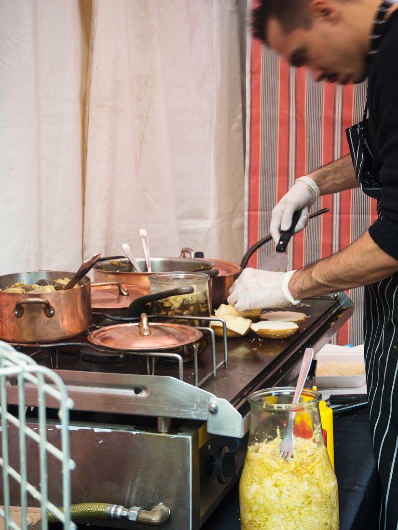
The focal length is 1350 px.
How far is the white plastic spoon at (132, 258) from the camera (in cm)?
288.4
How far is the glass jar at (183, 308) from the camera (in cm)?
250.1
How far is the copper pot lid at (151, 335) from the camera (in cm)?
231.9
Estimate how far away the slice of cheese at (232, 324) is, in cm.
261.0
